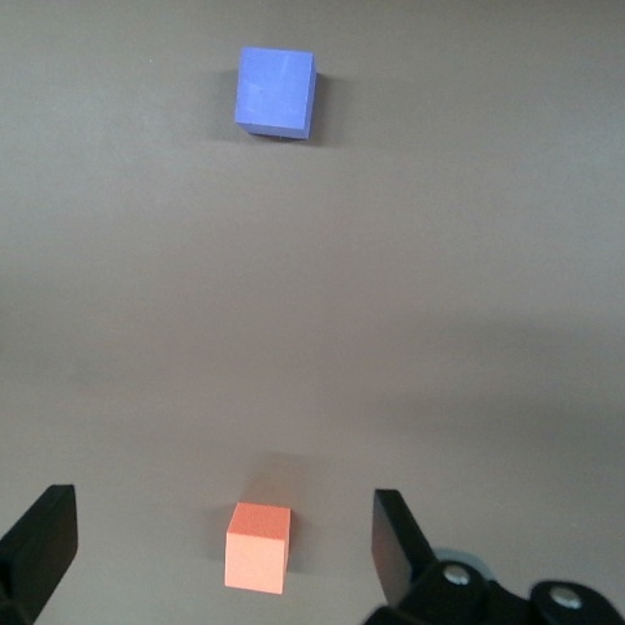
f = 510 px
[request] The orange block at (259,547) — how far ahead of the fingertips along the approach axis?
[reply] 31.7 centimeters
[request] The purple block at (275,91) — how far ahead of the fingertips along the approach axis?
[reply] 27.9 centimeters
[request] side-to-side offset of the orange block at (259,547) from fingertips
[reply] right 1.1 centimeters
[request] How far to the left or right of where the gripper is pointing is the purple block at (275,91)?
[reply] right 2.4 centimeters
[request] Say whether I should move up or down, in my camera's view, to point at the orange block at (259,547).
[reply] down
